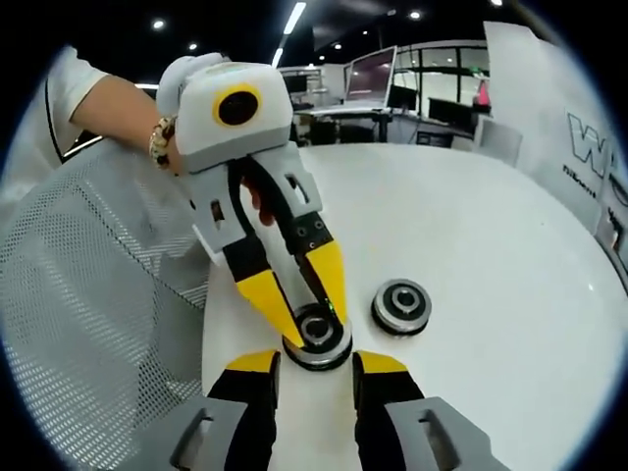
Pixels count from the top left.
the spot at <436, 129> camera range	1573 millimetres
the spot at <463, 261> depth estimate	181 millimetres
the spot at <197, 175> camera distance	113 millimetres
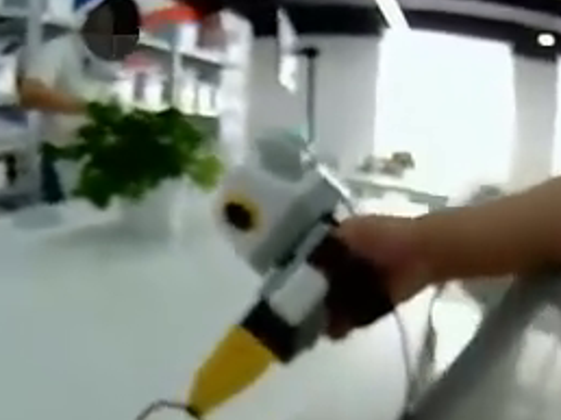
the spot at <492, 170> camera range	4850 millimetres
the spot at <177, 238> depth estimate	966 millimetres
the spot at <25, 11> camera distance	2198 millimetres
